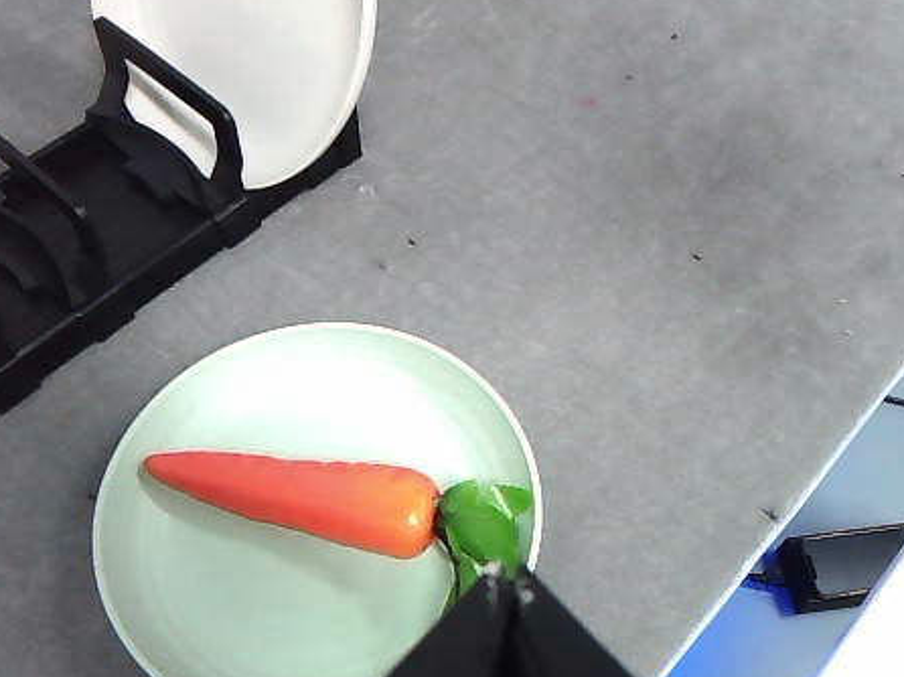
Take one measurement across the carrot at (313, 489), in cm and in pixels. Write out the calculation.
True span ≈ 13.4 cm
Edges: (161, 452), (434, 520)
Span in pixels = sqrt((434 - 161)^2 + (520 - 452)^2) = 281 px
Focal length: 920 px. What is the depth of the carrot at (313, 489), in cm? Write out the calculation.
Distance = focal length * true span / span in pixels = 920 * 13.4 / 281 = 43.9 cm
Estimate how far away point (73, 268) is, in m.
0.468
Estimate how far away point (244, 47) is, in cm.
49.5
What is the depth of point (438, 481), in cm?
44.2
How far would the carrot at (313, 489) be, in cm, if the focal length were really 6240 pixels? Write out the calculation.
Distance = focal length * true span / span in pixels = 6240 * 13.4 / 281 = 297.6 cm
